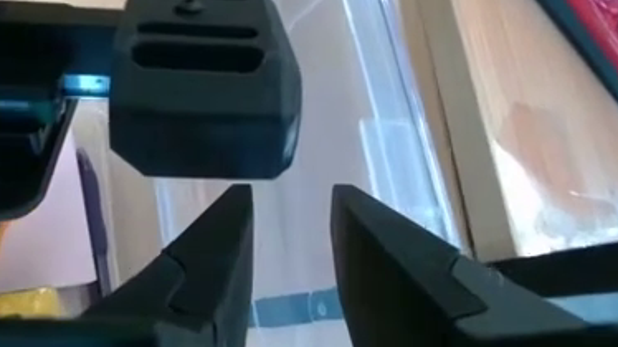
estimated depth of the spot at (597, 124)	217 millimeters.
camera-nearest of the spot at (253, 76) and the spot at (521, 129)	The spot at (253, 76).
the spot at (213, 109) distance from the spot at (521, 129)	119 millimeters.
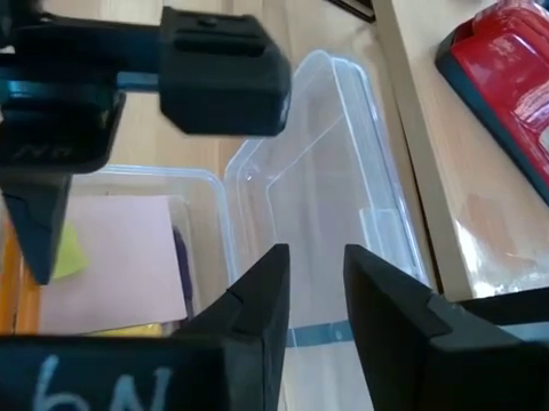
estimated depth of the spot at (511, 82)	192 millimeters.
camera-nearest of the spot at (253, 263) and the spot at (451, 151)	The spot at (451, 151).
the spot at (253, 263) distance from the spot at (398, 322)	205 millimeters.
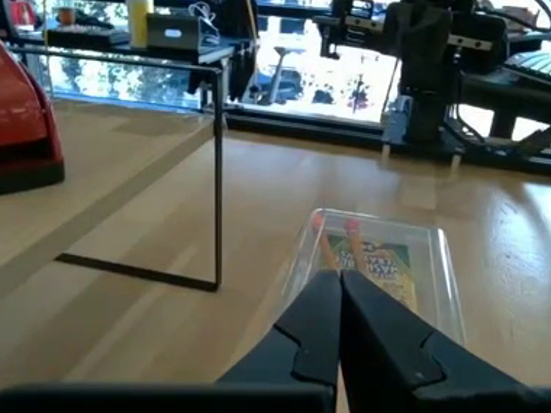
estimated depth of the spot at (408, 222)	518 millimeters.
camera-nearest of the spot at (106, 202) and the spot at (425, 202)	The spot at (106, 202).
the spot at (387, 47) distance from the spot at (106, 202)	452 millimeters.
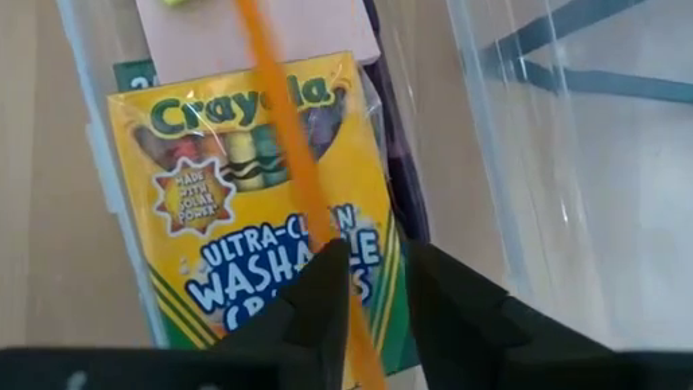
estimated depth of the spot at (682, 221)	270 millimeters.
camera-nearest of the spot at (233, 242) and the spot at (455, 53)	The spot at (233, 242).
the spot at (37, 176) distance from the spot at (677, 144)	329 millimeters.
